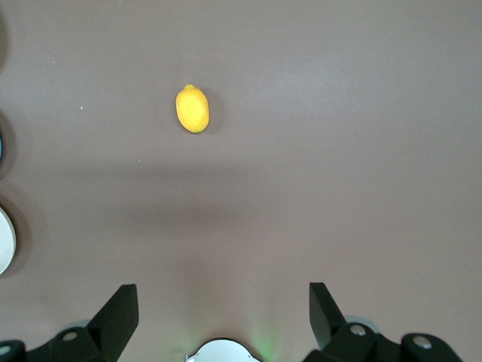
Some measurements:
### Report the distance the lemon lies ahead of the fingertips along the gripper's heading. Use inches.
~15.8 in

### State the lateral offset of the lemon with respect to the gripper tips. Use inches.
left 3.1 in

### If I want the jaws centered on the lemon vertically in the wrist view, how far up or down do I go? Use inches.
up 6.0 in

